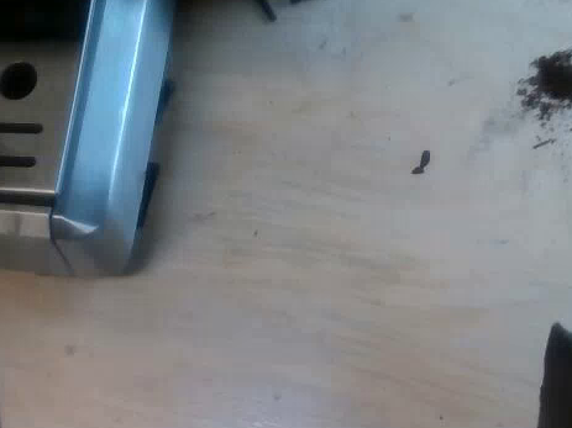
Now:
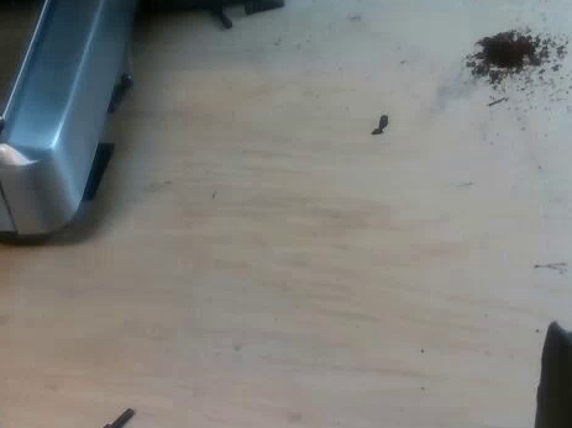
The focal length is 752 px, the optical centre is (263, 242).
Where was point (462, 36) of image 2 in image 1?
[517, 52]
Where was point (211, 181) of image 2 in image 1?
[254, 214]
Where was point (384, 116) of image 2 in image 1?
[426, 152]
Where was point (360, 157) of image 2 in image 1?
[399, 198]
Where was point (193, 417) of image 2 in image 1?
out of view
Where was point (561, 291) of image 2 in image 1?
out of view
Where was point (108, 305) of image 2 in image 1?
[159, 342]
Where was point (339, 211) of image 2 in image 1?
[375, 261]
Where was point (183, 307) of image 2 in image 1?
[227, 352]
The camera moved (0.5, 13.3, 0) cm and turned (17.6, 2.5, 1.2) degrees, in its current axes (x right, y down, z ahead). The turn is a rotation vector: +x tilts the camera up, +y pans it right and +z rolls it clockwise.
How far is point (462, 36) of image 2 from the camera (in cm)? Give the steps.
Match in image 1: (517, 52)
Lens distortion: small
Corrected for the turn = (517, 52) rotated by (-17.6, -2.5, -1.2) degrees = (472, 283)
Shift in y = 283 − 36 = 247 px
Pixels from centre = 283 − 242 = 41 px
Depth = (focal length × move down − pixels from centre × move ahead) / shift = (752 × 13.3 − 41 × 0) / 247 = (10001.6 − 0) / 247 = 10001.6 / 247 = 40.5 cm
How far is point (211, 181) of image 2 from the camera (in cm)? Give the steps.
Match in image 1: (254, 214)
Lens distortion: small
Corrected for the turn = (254, 214) rotated by (-17.6, -2.5, -1.2) degrees = (222, 451)
Shift in y = 451 − 181 = 270 px
Pixels from centre = 451 − 242 = 209 px
Depth = (focal length × move down − pixels from centre × move ahead) / shift = (752 × 13.3 − 209 × 0) / 270 = (10001.6 − 0) / 270 = 10001.6 / 270 = 37.0 cm
